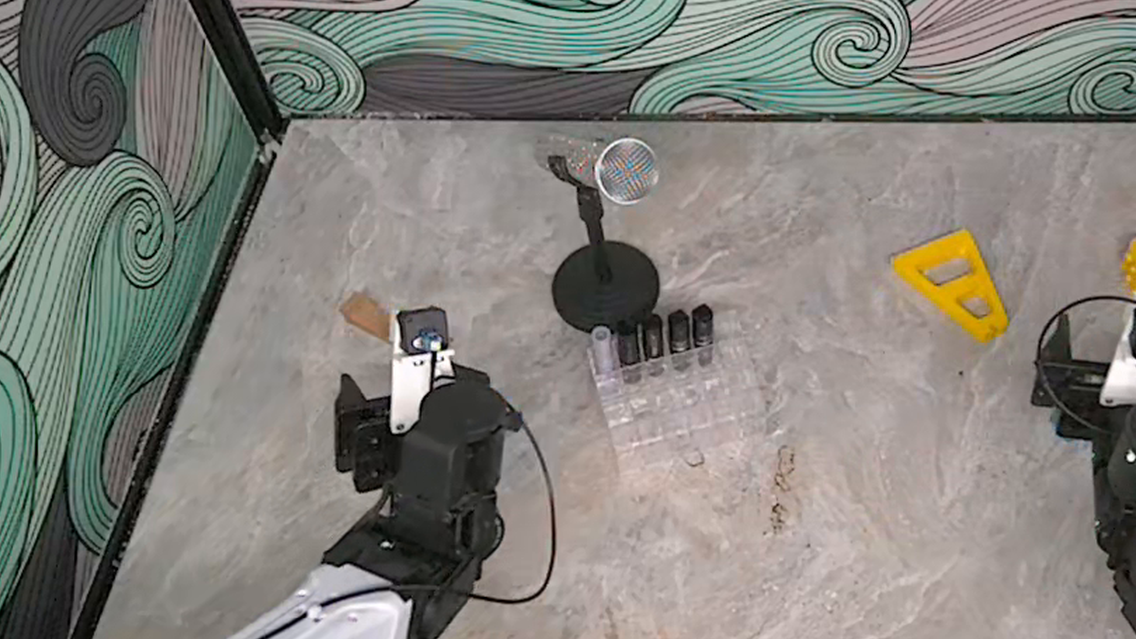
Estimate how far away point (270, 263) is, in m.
1.10
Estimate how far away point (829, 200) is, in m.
1.17
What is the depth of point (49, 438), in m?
0.87
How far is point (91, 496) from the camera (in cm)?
93.2
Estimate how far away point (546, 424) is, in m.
0.97
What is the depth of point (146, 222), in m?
1.02
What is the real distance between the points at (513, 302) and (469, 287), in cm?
5.5
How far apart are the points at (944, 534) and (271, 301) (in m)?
0.71
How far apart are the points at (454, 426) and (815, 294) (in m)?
0.50
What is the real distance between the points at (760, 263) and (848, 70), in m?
0.28
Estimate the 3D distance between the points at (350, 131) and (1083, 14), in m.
0.87
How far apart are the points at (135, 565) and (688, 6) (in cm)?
77.1
